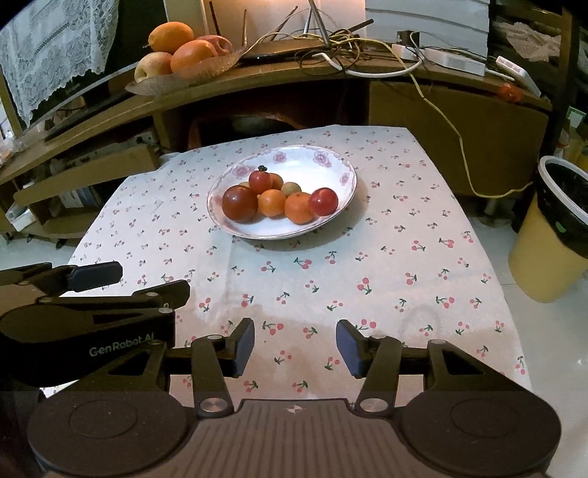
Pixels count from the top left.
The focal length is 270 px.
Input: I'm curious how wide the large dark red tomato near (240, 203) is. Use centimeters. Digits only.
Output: 4.1
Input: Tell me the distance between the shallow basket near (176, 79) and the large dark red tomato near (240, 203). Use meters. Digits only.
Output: 0.284
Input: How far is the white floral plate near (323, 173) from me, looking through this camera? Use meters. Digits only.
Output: 0.346
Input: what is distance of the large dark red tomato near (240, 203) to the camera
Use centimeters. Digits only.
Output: 29.3
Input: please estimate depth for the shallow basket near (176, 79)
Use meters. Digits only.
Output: 0.353
